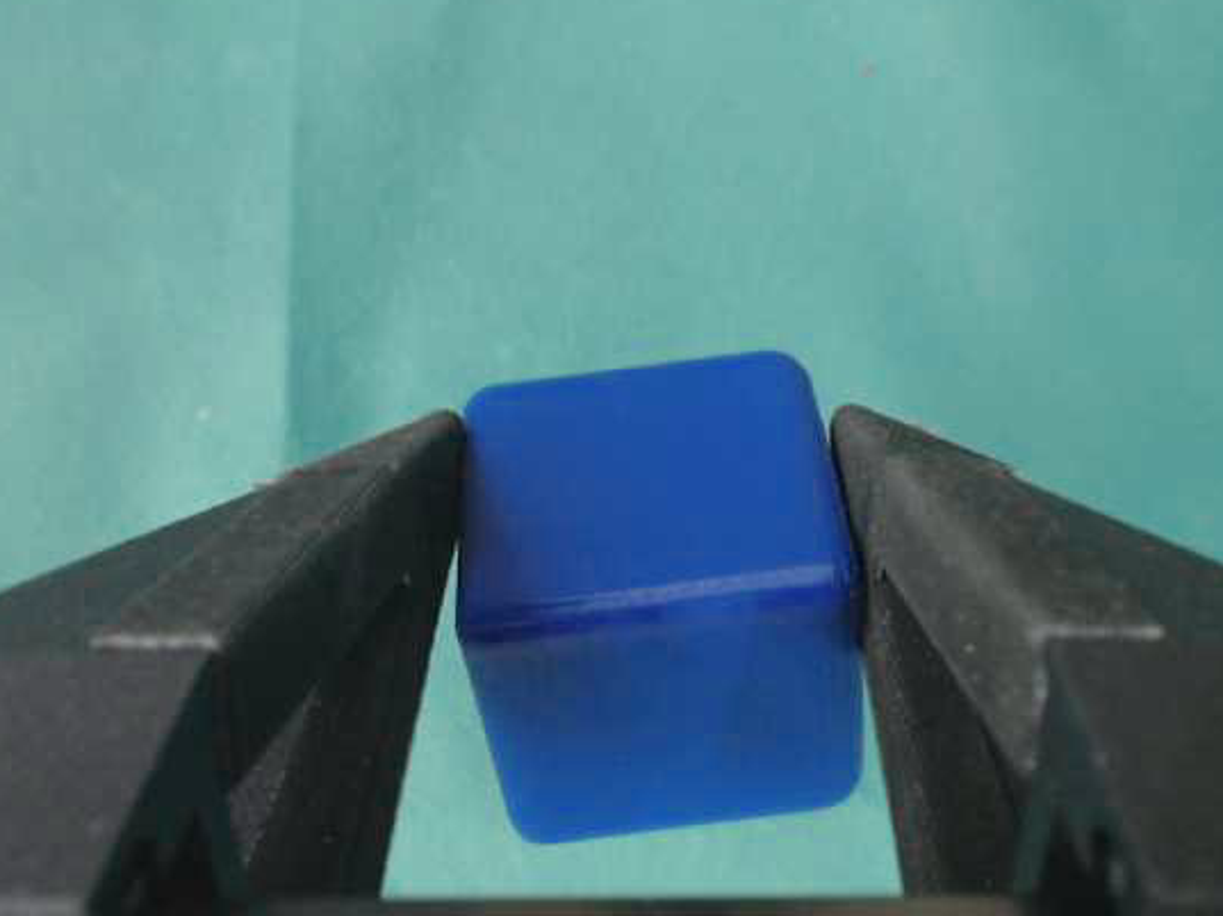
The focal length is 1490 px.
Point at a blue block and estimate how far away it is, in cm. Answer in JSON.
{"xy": [659, 614], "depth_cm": 13.4}
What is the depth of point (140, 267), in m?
0.308
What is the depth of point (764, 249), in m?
0.309
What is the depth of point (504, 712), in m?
0.140
